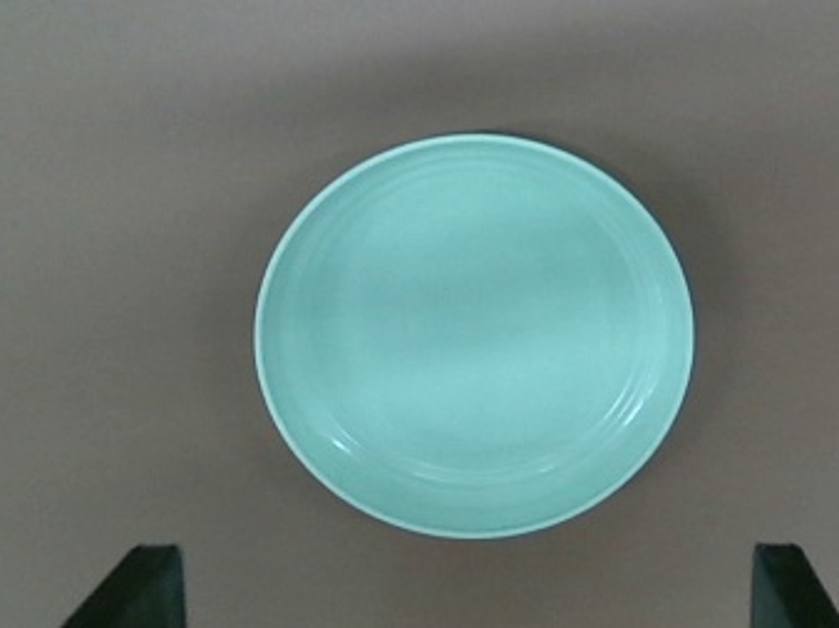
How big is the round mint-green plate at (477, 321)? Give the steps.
Physical size: about 19.6 cm
Opposite edges: (256, 336), (691, 336)
Size in pixels = 691 - 256 = 435 px
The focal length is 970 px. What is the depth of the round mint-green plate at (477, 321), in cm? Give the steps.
Distance from the camera = focal length * physical size / size in pixels = 970 * 19.6 / 435 = 43.7 cm
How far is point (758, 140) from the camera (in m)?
0.440
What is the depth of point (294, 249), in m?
0.423
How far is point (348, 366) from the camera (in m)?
0.453
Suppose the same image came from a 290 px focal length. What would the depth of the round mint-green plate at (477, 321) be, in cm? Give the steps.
Distance from the camera = focal length * physical size / size in pixels = 290 * 19.6 / 435 = 13.1 cm
